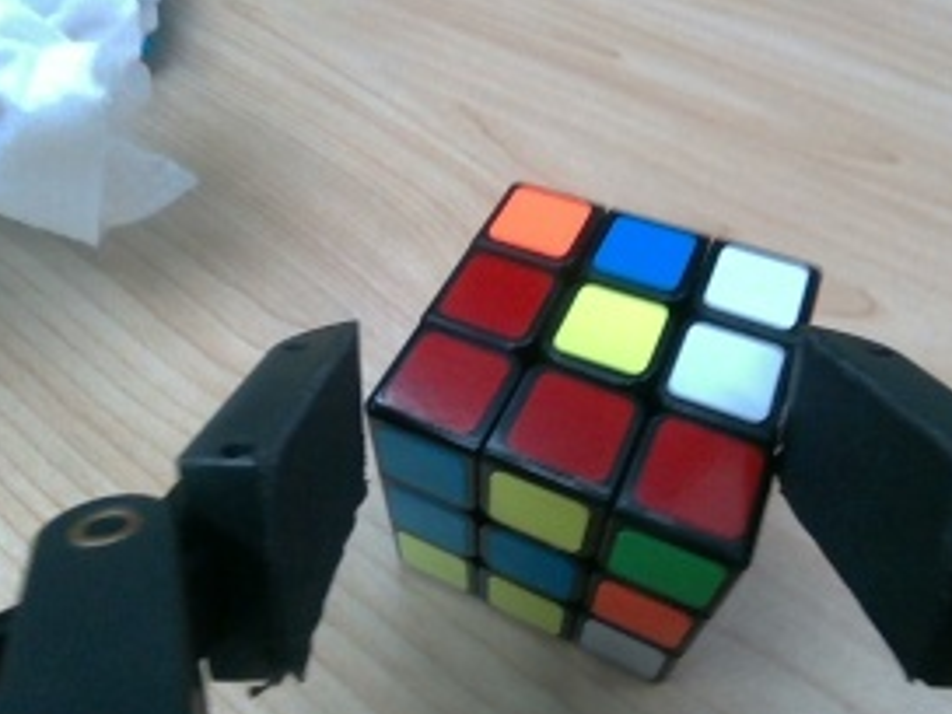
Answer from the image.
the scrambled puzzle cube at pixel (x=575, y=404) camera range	9.2 centimetres
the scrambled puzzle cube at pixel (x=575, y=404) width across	4.8 centimetres
